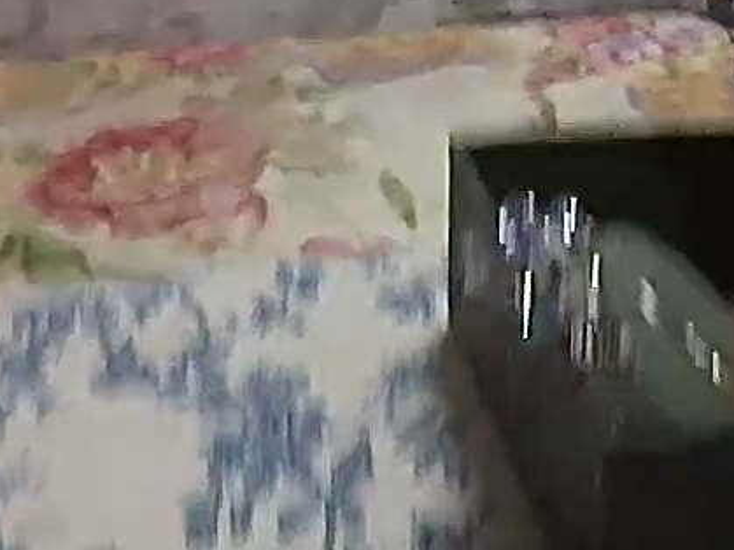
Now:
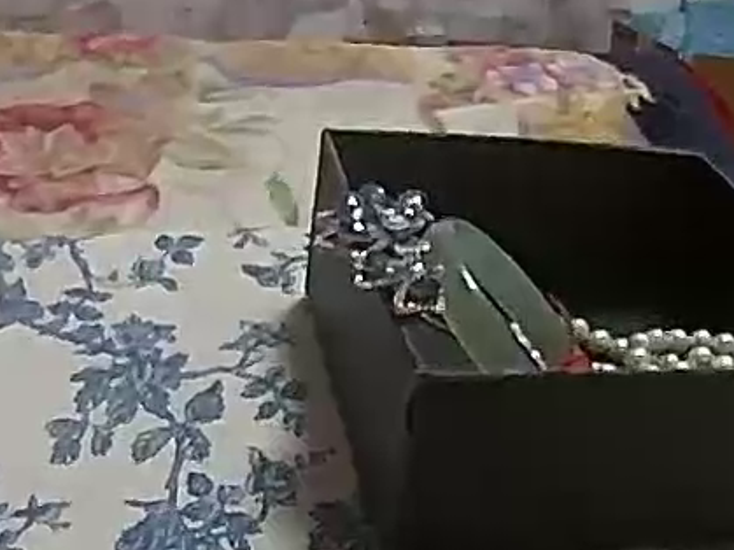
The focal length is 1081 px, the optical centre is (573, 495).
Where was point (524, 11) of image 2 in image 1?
out of view
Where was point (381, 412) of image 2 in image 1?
[564, 464]
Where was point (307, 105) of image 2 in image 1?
[407, 96]
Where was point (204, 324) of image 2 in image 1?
[340, 372]
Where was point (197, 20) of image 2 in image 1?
[283, 22]
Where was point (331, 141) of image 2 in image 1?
[466, 156]
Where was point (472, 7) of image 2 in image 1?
out of view
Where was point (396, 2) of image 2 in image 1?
out of view
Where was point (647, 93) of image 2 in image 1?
out of view
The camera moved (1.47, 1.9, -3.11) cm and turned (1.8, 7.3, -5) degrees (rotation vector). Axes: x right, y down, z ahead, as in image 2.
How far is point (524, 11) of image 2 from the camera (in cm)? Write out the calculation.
In image 1: out of view, so can't triangulate
Depth by eye ≈ 210.2 cm
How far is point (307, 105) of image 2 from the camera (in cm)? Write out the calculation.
In image 1: (407, 96)
Lens distortion: too large to triangulate
Depth by eye ≈ 116.9 cm
